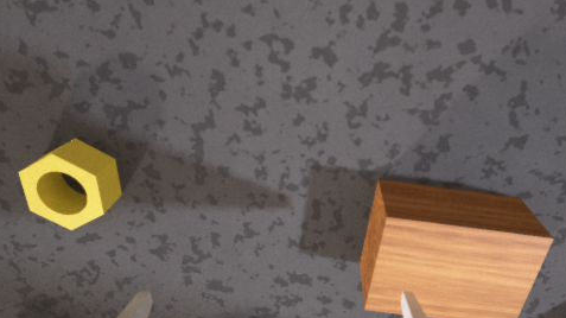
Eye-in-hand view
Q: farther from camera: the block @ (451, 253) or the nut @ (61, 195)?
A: nut
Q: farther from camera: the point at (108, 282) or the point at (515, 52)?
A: point at (108, 282)
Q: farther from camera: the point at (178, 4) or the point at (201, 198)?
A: point at (201, 198)
